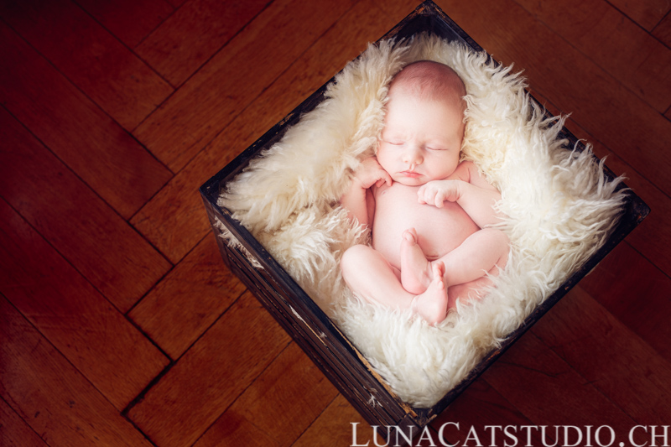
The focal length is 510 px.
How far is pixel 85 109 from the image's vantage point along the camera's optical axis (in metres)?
1.08

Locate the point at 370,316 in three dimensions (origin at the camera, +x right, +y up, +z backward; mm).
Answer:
(50, -134, -731)

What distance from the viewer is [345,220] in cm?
79

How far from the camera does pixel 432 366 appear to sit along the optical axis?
679 mm

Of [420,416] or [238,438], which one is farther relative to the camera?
[238,438]

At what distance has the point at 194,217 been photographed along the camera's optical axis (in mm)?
1017

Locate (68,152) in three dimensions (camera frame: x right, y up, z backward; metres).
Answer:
(-0.55, 0.15, -1.05)

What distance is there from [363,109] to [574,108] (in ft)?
1.79

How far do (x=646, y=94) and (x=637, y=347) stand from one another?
0.54 m

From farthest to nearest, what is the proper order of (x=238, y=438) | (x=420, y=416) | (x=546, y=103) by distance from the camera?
1. (x=546, y=103)
2. (x=238, y=438)
3. (x=420, y=416)

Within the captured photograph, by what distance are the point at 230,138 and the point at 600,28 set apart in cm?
85

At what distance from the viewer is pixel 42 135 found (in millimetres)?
1058

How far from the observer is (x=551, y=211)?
0.74 meters

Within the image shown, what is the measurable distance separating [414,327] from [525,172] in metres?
0.29

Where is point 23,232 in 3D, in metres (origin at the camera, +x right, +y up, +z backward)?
(-0.62, -0.02, -1.00)

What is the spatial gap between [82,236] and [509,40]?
989 mm

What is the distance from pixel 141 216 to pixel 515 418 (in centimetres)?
81

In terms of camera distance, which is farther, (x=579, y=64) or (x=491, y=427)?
(x=579, y=64)

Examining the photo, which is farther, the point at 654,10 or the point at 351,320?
the point at 654,10

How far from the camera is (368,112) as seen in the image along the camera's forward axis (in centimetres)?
80

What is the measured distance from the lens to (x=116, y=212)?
102cm

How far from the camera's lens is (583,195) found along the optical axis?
740 millimetres

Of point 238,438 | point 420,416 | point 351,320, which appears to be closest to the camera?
point 420,416
